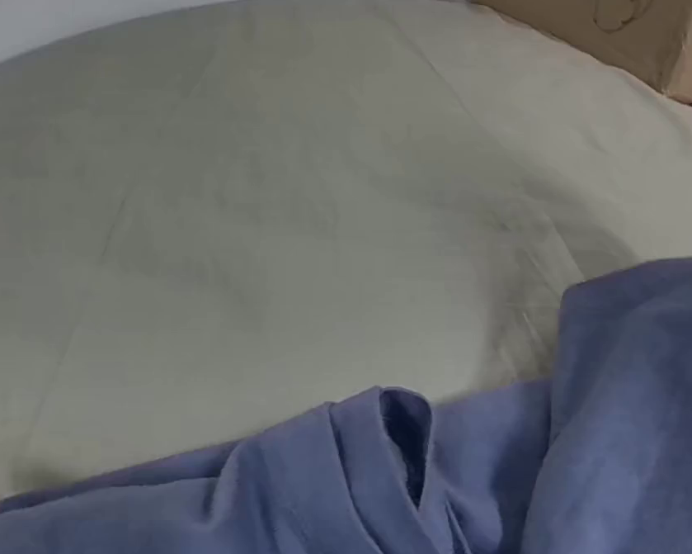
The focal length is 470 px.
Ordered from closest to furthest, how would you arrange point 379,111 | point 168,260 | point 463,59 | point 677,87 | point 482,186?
point 168,260 → point 482,186 → point 379,111 → point 463,59 → point 677,87

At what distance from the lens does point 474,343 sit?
17.3 centimetres

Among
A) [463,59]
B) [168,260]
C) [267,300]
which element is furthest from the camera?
[463,59]

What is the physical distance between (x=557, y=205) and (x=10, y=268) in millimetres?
298

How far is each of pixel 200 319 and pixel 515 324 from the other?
12.5 centimetres

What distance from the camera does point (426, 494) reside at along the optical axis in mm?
110

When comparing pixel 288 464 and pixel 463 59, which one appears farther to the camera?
pixel 463 59

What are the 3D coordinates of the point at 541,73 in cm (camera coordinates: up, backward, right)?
(24.4, -48.8, 21.2)

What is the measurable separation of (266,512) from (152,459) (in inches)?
2.05

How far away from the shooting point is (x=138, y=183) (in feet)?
0.856

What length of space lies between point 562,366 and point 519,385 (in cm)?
1.6

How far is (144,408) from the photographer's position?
0.482ft

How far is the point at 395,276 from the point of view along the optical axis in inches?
7.86

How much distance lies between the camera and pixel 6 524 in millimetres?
99

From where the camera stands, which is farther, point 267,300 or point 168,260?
point 168,260

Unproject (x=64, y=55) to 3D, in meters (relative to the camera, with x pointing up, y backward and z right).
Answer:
(0.375, -0.617, -0.424)

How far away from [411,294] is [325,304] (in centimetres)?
3.6

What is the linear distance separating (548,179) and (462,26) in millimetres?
512

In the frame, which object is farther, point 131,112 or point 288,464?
point 131,112

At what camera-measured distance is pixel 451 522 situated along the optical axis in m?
0.107

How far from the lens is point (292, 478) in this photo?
0.106 m

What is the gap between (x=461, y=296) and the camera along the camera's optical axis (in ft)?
0.630

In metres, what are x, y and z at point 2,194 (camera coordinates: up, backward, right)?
(0.074, -0.271, -0.232)
